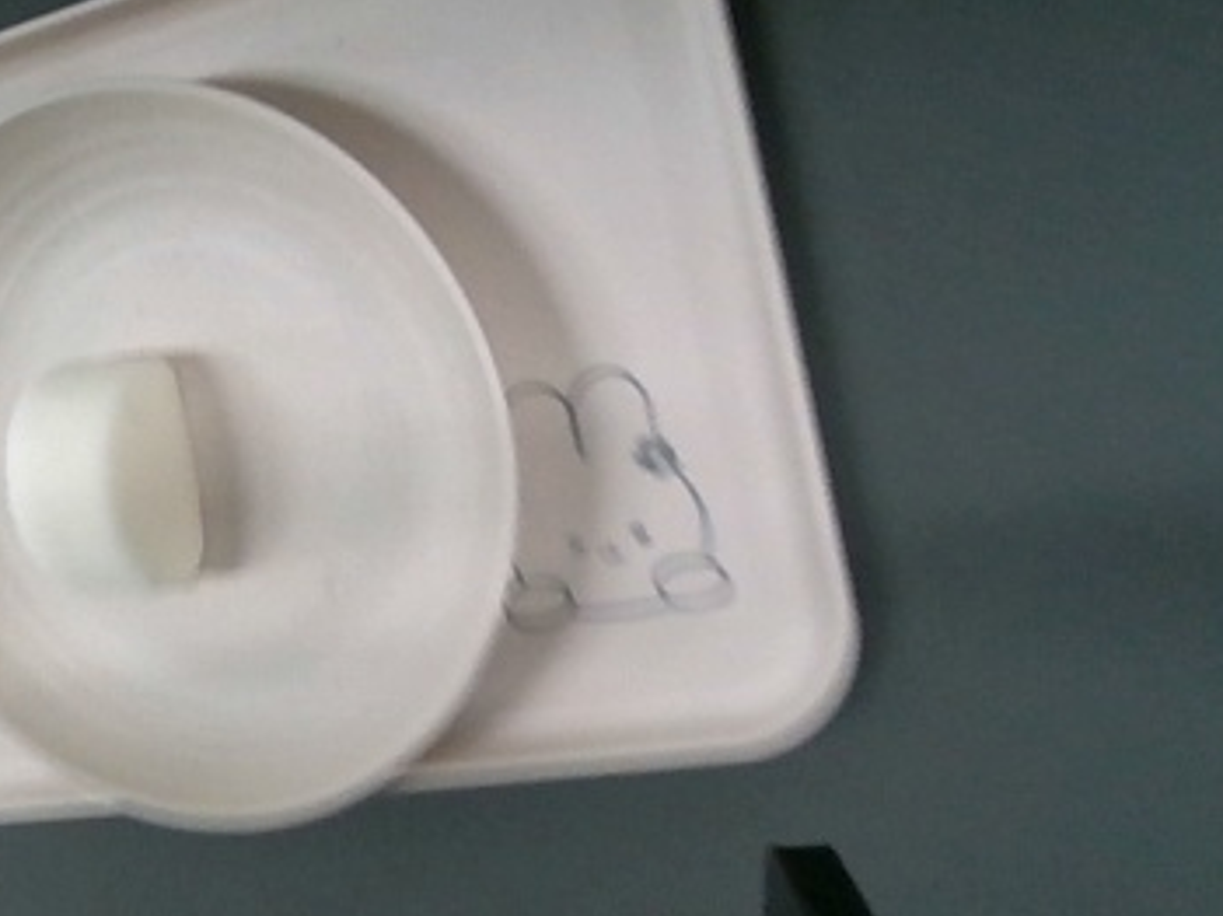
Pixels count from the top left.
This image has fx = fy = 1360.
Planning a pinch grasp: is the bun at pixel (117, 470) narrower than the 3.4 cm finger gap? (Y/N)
N
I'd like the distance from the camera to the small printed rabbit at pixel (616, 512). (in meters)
0.332 m
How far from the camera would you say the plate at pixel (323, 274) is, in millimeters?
343 mm
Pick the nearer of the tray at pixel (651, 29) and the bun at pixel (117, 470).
the tray
